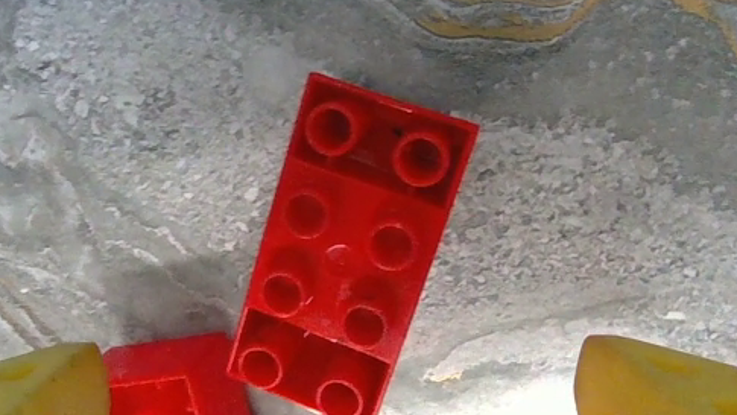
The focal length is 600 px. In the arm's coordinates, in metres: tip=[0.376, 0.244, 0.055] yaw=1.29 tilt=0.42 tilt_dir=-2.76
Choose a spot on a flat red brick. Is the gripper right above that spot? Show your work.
Flat red brick: pixel (353, 248)
Spot straight below the gripper: (364, 331)
Error right in the picture ≈ -0.002 m
Error up in the picture ≈ 0.015 m
Picture right, in the arm's axes = (cos(yaw), sin(yaw)) = (cos(1.29), sin(1.29)) = (0.277, 0.961)
Picture up, in the arm's axes = (-sin(yaw), cos(yaw)) = (-0.961, 0.277)
Move = error right × picture right + error up × picture up = -0.002 × (0.277, 0.961) + 0.015 × (-0.961, 0.277) = (-0.015, 0.002) m
New position = tip + move = (0.376, 0.244) + (-0.015, 0.002) = (0.361, 0.246) m
Length of the move = √((-0.015)² + 0.002²) = 0.015 m
Lined up (within 0.02 m)? 0.015 < 0.02, so yes
